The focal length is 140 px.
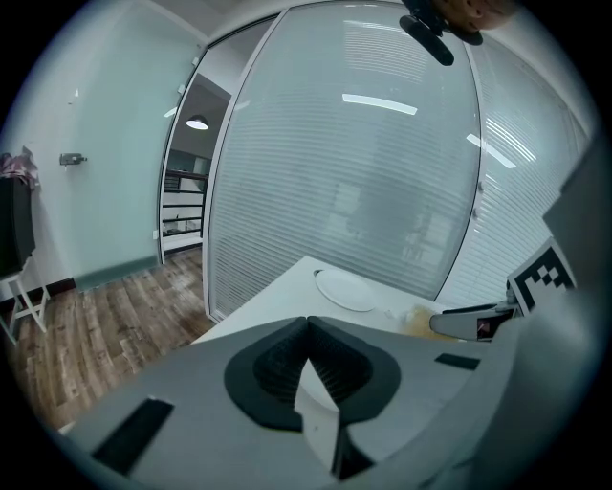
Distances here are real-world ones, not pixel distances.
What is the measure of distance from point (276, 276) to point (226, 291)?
399mm

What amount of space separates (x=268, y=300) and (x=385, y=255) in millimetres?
407

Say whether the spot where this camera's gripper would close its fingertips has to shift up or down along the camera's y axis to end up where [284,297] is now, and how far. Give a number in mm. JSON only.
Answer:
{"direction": "down", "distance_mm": 47}

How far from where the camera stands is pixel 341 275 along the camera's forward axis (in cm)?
38.0

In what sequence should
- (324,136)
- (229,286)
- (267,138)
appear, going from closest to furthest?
(324,136) → (267,138) → (229,286)

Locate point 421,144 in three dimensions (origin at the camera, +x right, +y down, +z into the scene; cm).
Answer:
(38.5, -32.5, 34.1)

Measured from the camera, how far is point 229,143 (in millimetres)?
571

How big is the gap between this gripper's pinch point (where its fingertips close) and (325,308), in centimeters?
15.4

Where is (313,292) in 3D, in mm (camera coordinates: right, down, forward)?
(18, 104, 288)

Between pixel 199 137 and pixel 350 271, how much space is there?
3.61m

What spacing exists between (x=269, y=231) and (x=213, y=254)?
0.41 meters

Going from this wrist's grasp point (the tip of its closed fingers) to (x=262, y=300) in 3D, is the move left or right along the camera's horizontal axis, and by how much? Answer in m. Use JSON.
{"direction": "left", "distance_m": 0.078}

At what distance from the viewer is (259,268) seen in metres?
0.64

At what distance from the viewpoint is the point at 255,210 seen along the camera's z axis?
0.58 m

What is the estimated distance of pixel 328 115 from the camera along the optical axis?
1.372ft

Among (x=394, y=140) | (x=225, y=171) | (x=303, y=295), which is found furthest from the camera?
(x=225, y=171)

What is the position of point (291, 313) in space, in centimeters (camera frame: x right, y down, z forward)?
(-2.1, 11.3, 21.5)

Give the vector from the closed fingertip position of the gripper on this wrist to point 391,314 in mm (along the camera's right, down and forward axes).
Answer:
(181, 103, 155)

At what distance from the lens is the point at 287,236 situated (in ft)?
1.83

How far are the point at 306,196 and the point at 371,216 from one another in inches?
9.29

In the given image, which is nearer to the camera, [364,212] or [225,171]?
[364,212]

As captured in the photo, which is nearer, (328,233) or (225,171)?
(328,233)

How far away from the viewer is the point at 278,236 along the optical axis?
57.1 centimetres

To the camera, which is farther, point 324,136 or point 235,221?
point 235,221

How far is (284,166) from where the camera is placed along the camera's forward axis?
0.51m

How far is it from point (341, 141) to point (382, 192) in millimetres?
226

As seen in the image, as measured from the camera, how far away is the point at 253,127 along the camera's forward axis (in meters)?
0.52
